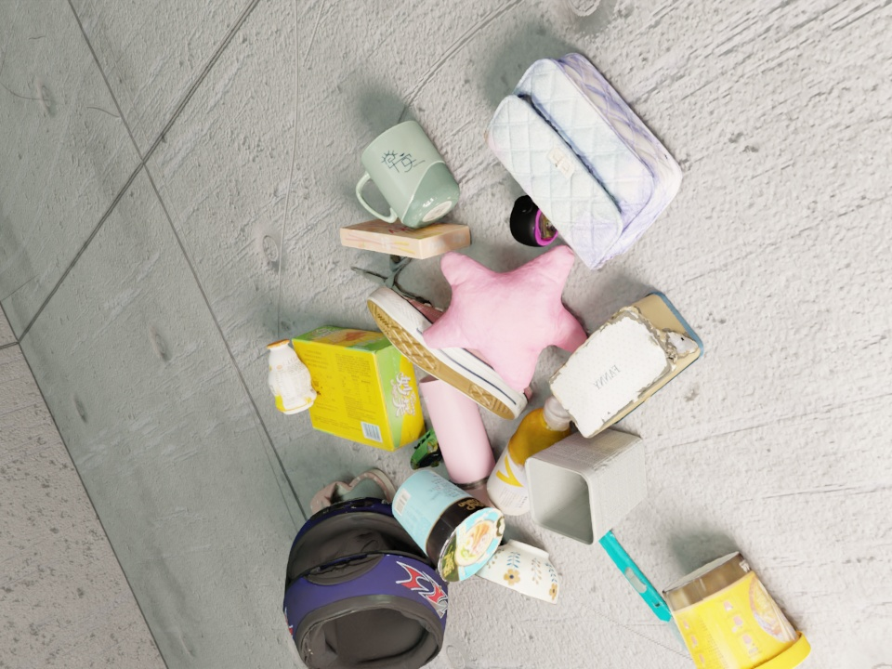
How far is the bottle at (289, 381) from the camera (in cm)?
128.1
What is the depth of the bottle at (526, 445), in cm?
104.8
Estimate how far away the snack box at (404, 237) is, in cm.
107.5
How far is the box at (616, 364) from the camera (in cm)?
91.2
